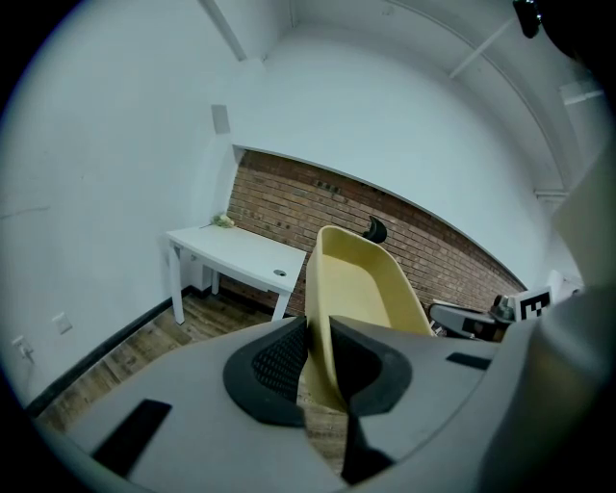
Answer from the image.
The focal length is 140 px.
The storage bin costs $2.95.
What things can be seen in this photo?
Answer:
A gripper holding a bin, a table, a brick wall section, wall outlets and a wooden floor are in view.
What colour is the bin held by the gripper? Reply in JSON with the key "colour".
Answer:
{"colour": "yellow"}
I'd like to know which is nearer the camera: the spot at pixel (243, 346) or the container @ (367, 285).
Answer:
the spot at pixel (243, 346)
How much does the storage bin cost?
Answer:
It costs $2.95.
Looking at this photo, is the spot at pixel (367, 310) farther from the camera than the spot at pixel (320, 168)? Reply YES or NO.
Answer:
NO
Estimate the distance that separates the container @ (367, 285) and the spot at pixel (352, 256).
Answer:
0.041 m
Where along the depth axis is the spot at pixel (352, 256), counting from the camera?
Answer:
0.181 m
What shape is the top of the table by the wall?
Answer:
The tabletop is rectangular.
